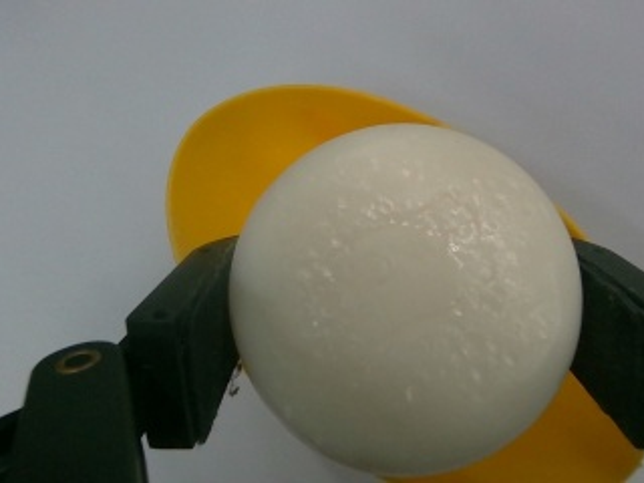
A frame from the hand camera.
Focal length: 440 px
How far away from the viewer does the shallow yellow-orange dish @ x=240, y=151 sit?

roughly 12.5 centimetres

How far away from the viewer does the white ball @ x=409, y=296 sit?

roughly 7.1 centimetres

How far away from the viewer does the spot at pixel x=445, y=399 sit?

roughly 6.7 centimetres

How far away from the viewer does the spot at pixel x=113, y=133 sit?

roughly 20.1 centimetres

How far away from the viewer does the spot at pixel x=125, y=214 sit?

roughly 18.8 centimetres

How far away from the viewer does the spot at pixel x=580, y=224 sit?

roughly 14.2 centimetres

